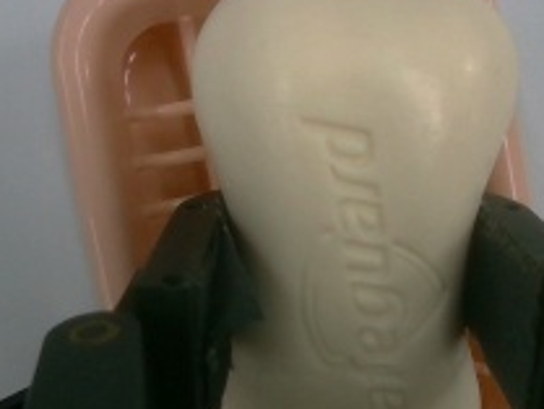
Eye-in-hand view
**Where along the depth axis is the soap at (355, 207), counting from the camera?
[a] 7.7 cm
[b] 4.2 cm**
a

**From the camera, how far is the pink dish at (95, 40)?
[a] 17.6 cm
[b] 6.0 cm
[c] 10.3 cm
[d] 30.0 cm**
c

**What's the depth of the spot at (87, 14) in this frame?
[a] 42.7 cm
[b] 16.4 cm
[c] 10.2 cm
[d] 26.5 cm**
c

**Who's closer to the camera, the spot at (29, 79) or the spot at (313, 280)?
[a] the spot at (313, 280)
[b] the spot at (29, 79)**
a

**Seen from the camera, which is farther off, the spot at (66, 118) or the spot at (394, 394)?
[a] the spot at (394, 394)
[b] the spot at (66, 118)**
b

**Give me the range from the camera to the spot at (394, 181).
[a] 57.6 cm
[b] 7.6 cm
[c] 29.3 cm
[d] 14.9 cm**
b

